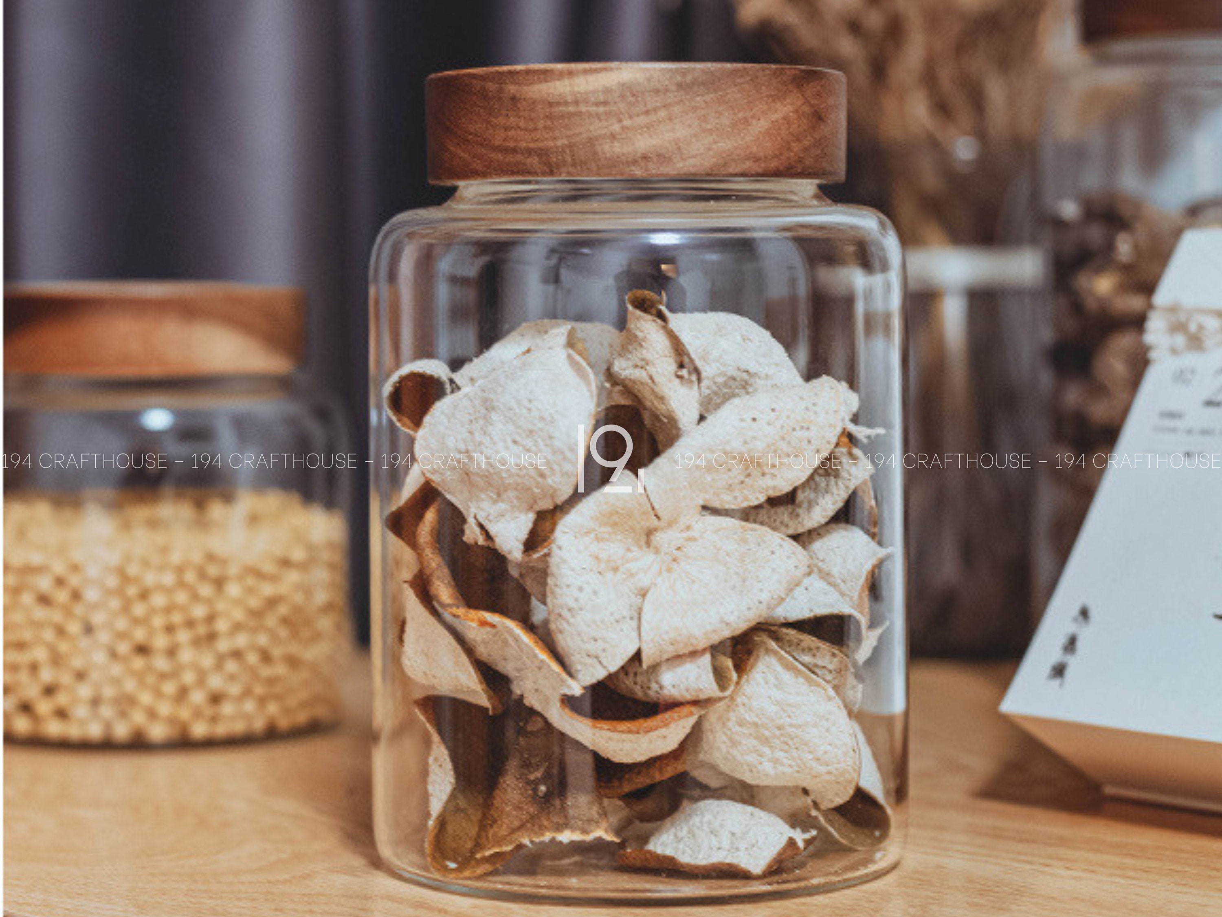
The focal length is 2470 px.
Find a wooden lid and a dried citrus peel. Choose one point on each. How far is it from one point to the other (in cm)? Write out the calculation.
Wooden lid: at (634, 122), depth: about 57.0 cm
Dried citrus peel: at (544, 668), depth: about 55.7 cm
Gap in the image plane: about 12.6 cm
Depth gap = 57.0 - 55.7 = 1.3 cm
Straight-line distance = sqrt(gap in the image plane^2 + depth gap^2) = sqrt(12.6^2 + 1.3^2) = 12.7 cm
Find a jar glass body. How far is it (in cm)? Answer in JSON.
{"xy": [590, 283], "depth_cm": 59.5}
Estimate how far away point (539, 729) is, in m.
0.573
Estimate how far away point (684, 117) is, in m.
0.570
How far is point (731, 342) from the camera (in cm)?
58.3
